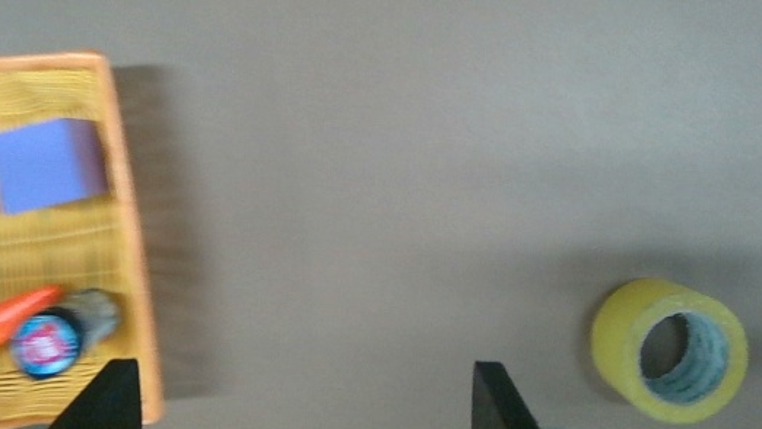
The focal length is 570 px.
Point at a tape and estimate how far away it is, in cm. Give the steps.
Location: (708, 372)
Opposite edges: (639, 407), (697, 292)
Size in pixels = √((697 - 639)² + (407 - 292)²) = 129 px
Physical size ≈ 10.2 cm
Distance from the camera = focal length · physical size / size in pixels = 570 · 10.2 / 129 = 45.1 cm
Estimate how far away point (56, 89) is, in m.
0.437
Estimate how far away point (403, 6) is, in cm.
47.7
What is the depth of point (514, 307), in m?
0.496
